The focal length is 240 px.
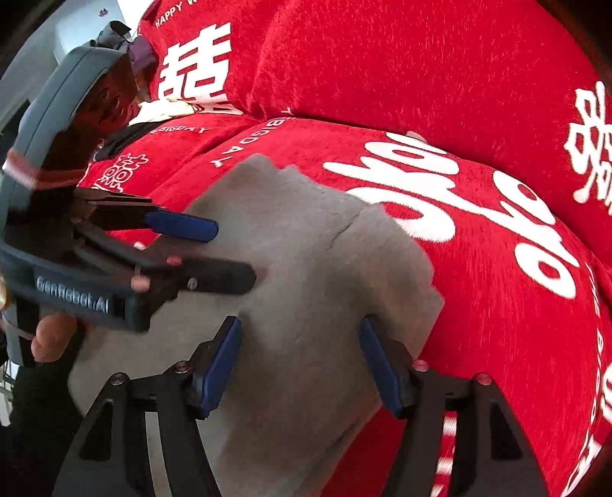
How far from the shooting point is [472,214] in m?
0.203

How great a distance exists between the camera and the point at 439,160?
0.271m

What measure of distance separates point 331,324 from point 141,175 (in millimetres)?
462

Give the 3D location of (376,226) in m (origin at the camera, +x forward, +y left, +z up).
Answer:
(0.149, -0.050, 0.023)

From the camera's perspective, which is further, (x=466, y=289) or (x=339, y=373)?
(x=466, y=289)

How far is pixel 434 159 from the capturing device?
27.1 centimetres

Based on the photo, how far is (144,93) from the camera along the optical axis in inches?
20.64

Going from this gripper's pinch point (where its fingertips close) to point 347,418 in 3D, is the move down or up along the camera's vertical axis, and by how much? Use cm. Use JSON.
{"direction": "down", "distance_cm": 4.0}

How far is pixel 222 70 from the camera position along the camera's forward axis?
15.63 inches

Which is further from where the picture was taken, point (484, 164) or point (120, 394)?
point (484, 164)

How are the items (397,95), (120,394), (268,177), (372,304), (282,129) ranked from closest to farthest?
1. (120,394)
2. (372,304)
3. (268,177)
4. (397,95)
5. (282,129)

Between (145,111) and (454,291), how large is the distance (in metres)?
0.859

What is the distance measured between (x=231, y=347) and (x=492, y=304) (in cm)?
19.3

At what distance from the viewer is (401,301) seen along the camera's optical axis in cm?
12.4

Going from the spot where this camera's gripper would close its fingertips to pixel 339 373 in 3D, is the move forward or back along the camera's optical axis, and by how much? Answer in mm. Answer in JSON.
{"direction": "back", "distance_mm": 24}

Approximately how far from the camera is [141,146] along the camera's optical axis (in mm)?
439

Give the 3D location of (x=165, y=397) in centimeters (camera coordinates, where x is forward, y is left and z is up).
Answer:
(5.8, 4.4, -4.4)

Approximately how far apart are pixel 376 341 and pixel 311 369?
36mm

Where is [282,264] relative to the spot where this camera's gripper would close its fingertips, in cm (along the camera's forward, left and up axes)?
(1.6, 1.2, 3.4)

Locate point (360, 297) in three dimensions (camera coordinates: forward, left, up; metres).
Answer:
(0.123, -0.032, -0.020)

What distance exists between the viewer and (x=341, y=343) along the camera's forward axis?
0.113m

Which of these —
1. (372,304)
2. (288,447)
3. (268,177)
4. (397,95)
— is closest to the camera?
(288,447)

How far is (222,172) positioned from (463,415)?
334mm

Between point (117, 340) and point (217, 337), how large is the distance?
102mm

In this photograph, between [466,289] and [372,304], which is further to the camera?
[466,289]

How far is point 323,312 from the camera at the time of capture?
122 mm

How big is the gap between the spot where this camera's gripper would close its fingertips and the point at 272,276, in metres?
0.035
